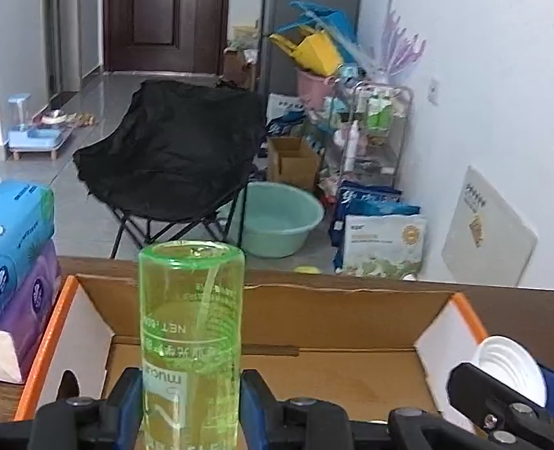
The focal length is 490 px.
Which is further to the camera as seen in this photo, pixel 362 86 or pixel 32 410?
pixel 362 86

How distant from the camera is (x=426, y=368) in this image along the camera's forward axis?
409 millimetres

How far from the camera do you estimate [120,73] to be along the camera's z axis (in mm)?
4322

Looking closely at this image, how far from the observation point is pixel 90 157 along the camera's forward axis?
1416mm

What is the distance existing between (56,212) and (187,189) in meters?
0.914

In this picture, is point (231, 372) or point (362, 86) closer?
point (231, 372)

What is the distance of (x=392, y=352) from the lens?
1.416 ft

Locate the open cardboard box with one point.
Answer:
(280, 309)

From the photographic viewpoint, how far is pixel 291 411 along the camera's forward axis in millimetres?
105

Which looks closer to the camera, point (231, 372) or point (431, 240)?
point (231, 372)

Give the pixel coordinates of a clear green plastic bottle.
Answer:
[193,361]

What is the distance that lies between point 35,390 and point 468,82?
1528 mm

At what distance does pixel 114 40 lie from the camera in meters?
4.198

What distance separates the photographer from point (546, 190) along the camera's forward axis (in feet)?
3.442

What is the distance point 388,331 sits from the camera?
42.1cm

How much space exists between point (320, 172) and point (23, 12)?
2.007 metres

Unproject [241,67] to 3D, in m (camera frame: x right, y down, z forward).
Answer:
(-0.260, -1.309, 3.899)

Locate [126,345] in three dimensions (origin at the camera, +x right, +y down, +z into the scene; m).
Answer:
(-0.126, 0.102, 0.390)

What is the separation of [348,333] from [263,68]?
8.756 ft
